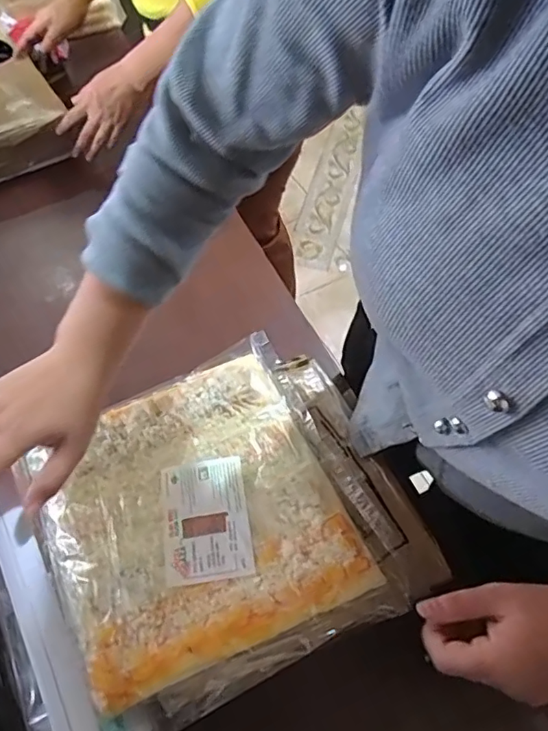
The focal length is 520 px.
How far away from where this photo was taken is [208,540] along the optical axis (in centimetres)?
44.1

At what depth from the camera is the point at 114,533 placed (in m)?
0.44

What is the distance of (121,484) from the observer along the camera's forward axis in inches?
18.82

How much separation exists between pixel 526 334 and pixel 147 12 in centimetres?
85.8

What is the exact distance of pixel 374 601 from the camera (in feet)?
1.39

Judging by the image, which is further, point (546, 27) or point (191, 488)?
point (191, 488)

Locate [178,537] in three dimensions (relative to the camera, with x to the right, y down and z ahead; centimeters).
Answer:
(-8.5, 15.0, 44.3)

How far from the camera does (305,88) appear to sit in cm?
30.1

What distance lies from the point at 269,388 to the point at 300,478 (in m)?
0.10

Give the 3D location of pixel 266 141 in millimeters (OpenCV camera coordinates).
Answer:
(-8, -144, 345)

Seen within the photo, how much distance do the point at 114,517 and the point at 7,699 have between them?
0.20 m

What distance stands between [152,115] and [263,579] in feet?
1.19

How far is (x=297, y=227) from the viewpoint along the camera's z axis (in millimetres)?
1893

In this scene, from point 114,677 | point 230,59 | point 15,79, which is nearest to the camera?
point 230,59

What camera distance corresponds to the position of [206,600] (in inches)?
16.31

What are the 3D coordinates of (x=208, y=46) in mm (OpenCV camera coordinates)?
(-43, -193, 320)

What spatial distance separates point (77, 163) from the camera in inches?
33.39

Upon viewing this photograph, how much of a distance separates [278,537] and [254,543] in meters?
0.02

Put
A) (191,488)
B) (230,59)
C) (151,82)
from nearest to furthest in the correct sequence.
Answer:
(230,59)
(191,488)
(151,82)

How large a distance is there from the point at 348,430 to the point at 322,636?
0.602 ft

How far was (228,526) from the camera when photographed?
1.460 ft

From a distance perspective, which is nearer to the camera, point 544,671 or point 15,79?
point 544,671

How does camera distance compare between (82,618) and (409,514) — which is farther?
(409,514)
